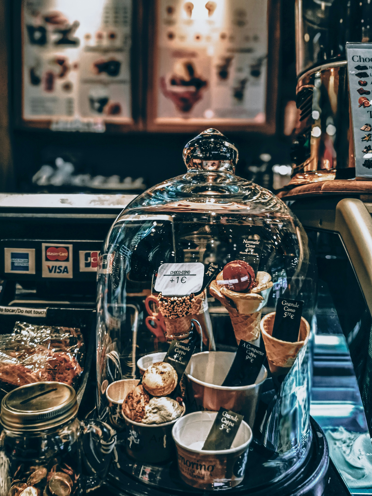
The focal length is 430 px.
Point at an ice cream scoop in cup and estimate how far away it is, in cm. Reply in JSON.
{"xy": [150, 439], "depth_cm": 49.8}
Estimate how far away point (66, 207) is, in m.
0.77
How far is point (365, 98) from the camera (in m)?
0.64
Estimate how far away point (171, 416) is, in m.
0.51
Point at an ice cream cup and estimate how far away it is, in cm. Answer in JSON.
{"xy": [209, 460], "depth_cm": 45.8}
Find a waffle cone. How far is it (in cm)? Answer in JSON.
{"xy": [238, 319], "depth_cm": 59.5}
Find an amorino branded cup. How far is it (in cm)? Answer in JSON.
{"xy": [212, 390], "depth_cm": 51.7}
